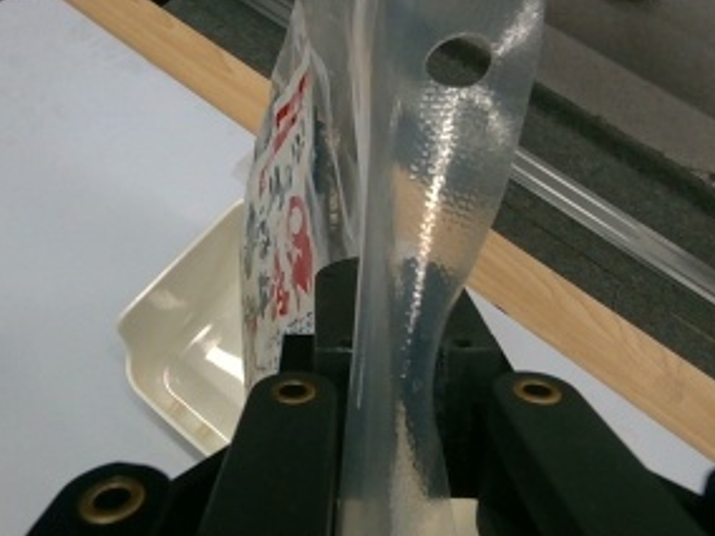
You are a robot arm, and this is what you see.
Query: Does pixel (650,363) sit beyond the 30 centimetres mark from the camera?
Result: Yes.
Query: For this image, determine the depth of pixel (124,386). [cm] Leave out the unit.
Result: 37.5
Query: Pixel (696,174) to pixel (124,386), how far in cm? Leave out the unit.
Result: 137.1
Query: Give the depth of pixel (655,227) relative to the camera. [cm] Leave out the unit.
Result: 123.6
Query: Find the depth of pixel (484,368). [cm] Leave out the unit.
Result: 8.0
Query: ok so pixel (696,174) and pixel (426,283), which one is further away from the camera in this shot
Result: pixel (696,174)
Query: How much distance separates the camera from pixel (540,227) in cm? Leave out the unit.
Result: 120.3
